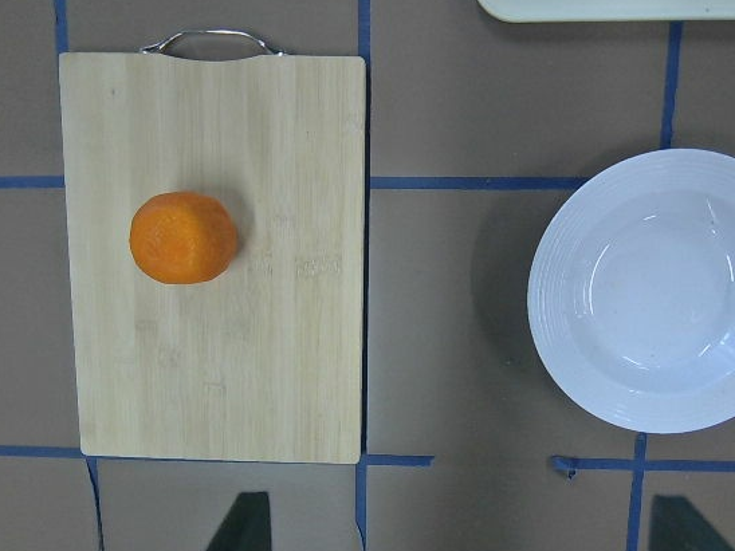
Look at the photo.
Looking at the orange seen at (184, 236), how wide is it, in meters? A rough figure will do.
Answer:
Maybe 0.08 m.
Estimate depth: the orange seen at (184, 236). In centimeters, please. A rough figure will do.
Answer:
Maybe 44 cm.
